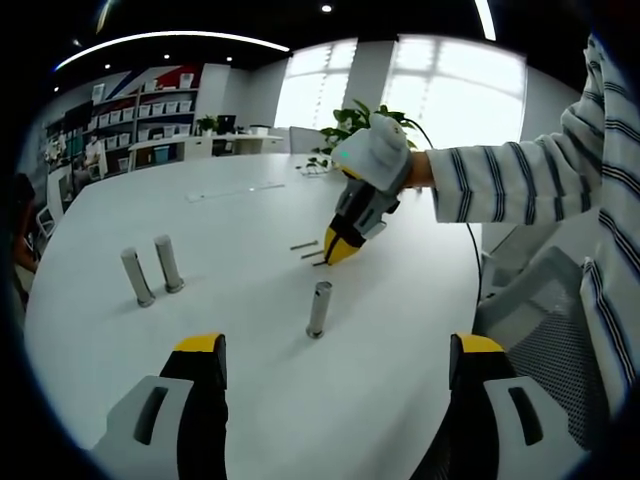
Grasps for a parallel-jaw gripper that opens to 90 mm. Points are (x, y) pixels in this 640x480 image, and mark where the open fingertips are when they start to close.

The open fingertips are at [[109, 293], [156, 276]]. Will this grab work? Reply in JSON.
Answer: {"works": false, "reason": "misses"}

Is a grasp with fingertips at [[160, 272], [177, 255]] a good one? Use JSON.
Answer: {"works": true}

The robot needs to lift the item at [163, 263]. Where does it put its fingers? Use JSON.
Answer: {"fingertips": [[160, 279], [173, 248]]}

